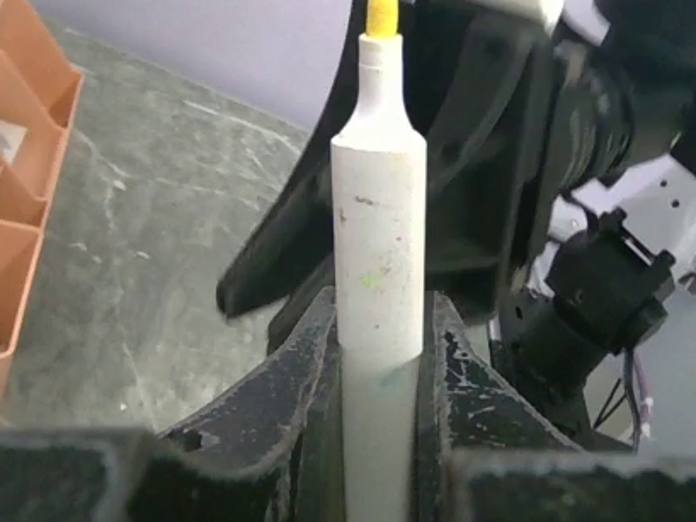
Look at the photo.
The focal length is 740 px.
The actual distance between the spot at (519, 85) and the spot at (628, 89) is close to 85 millimeters.
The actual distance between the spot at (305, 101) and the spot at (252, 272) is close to 582 millimeters.
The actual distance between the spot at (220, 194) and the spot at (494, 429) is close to 553 millimeters.
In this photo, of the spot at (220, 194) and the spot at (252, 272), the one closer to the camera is the spot at (252, 272).
